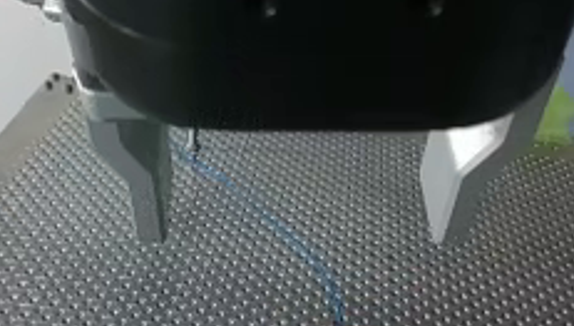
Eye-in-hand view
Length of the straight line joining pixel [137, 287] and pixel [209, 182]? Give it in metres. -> Approximately 0.210 m.
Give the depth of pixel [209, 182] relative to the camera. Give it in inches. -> Approximately 36.4 in.
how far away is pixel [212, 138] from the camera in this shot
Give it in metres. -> Approximately 1.016 m.
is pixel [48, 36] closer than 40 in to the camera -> No.
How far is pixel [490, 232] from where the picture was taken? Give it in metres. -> Approximately 0.887 m.
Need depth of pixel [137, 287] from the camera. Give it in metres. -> Approximately 0.747 m.
